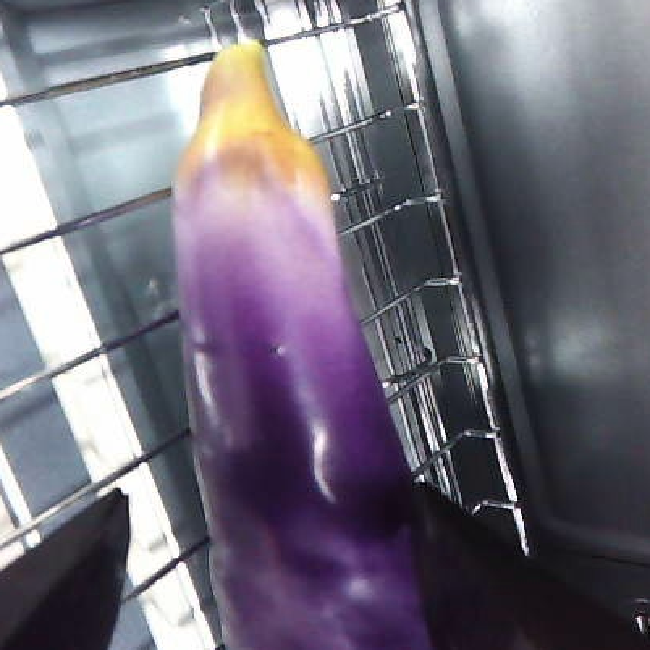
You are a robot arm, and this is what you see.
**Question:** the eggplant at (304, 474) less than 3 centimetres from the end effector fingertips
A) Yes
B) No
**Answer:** A

